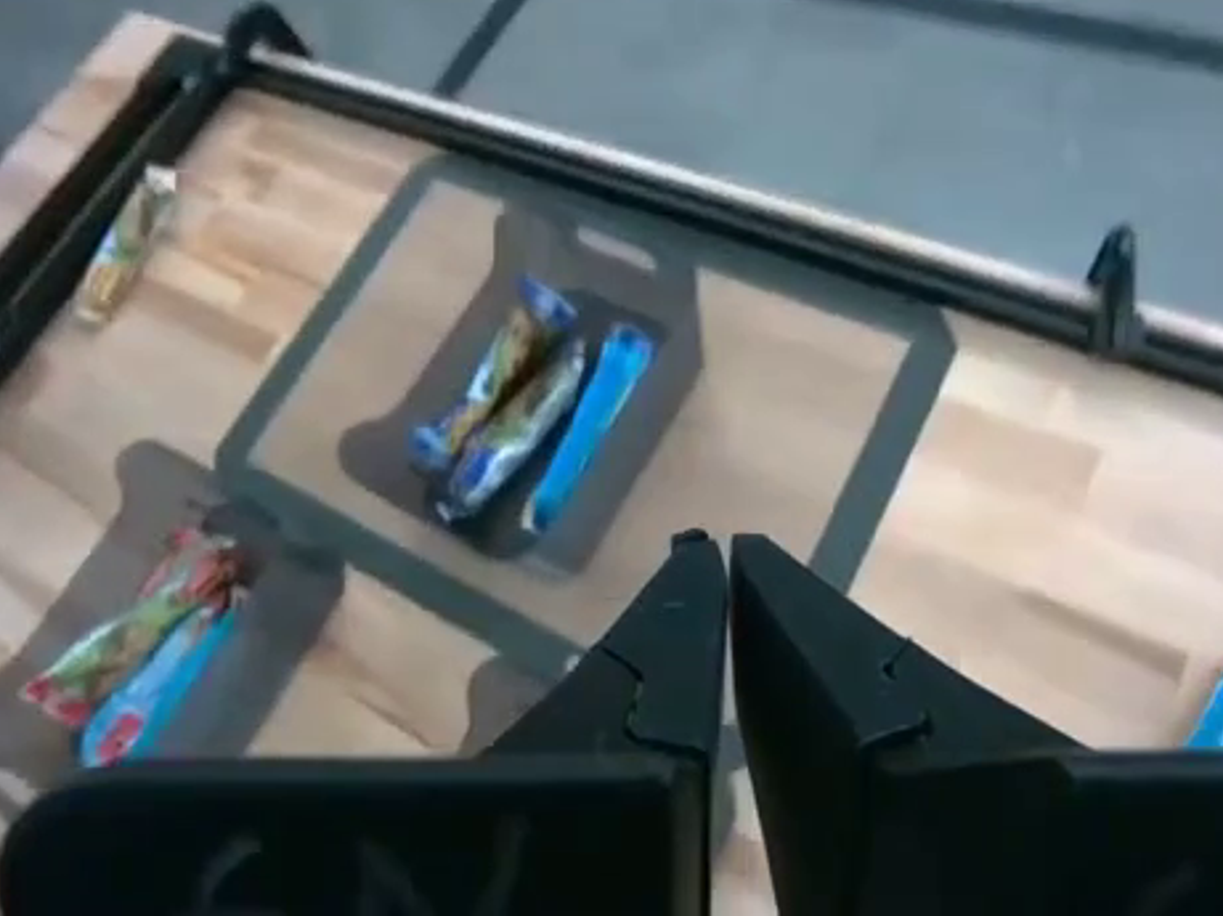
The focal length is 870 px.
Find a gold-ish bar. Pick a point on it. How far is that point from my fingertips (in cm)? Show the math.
Where the fingertips would meet: at (744, 579), depth ≈ 10.9 cm
Gold-ish bar: at (128, 242), depth ≈ 66.9 cm
Ahead = object depth - fingertip depth = 66.9 - 10.9 = 56.0 cm
Right of the fingertips ≈ -42.4 cm
Down from the fingertips ≈ -16.5 cm
Distance = sqrt(ahead^2 + right^2 + down^2) = sqrt(56.0^2 + (-42.4)^2 + (-16.5)^2) = 72.2 cm
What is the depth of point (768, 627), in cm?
8.4
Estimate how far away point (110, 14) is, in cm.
234.4
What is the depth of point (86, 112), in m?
0.766
